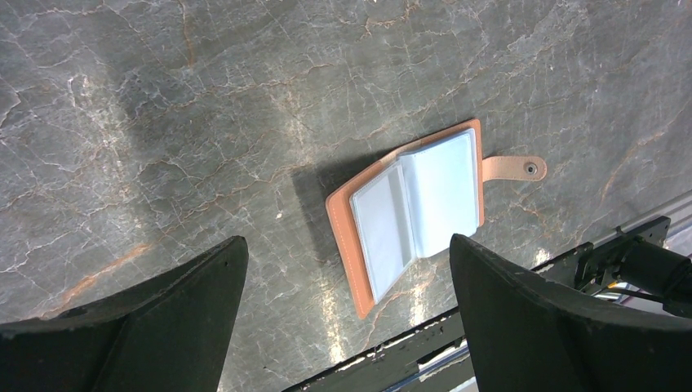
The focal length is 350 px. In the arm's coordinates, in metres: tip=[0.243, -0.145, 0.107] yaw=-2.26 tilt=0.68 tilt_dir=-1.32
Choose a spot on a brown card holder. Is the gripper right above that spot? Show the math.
Brown card holder: pixel (498, 167)
Where the gripper would land: (282, 179)
Error right in the picture: about 0.191 m
Error up in the picture: about -0.013 m, ignoring height (the point only appears above the landing spot because of the viewpoint)
Picture right, in the arm's axes = (cos(yaw), sin(yaw)) = (cos(-2.26), sin(-2.26)) = (-0.636, -0.772)
Picture up, in the arm's axes = (-sin(yaw), cos(yaw)) = (0.772, -0.636)
Move = error right * picture right + error up * picture up = 0.191 * (-0.636, -0.772) + (-0.013) * (0.772, -0.636) = (-0.132, -0.139) m
New position = tip + move = (0.243, -0.145) + (-0.132, -0.139) = (0.111, -0.284) m
Distance to move = sqrt((-0.132)^2 + (-0.139)^2) = 0.192 m
Lined up (within 0.02 m)? 0.192 >= 0.02, so no
